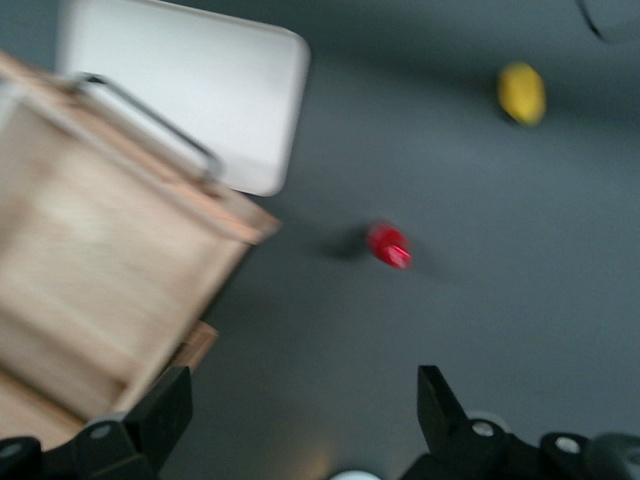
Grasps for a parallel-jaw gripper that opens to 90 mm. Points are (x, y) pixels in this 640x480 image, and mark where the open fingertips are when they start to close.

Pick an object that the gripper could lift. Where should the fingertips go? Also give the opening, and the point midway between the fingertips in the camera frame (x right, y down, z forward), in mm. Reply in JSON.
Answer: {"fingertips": [[369, 253], [417, 251]], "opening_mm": 68, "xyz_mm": [97, 17, 542]}

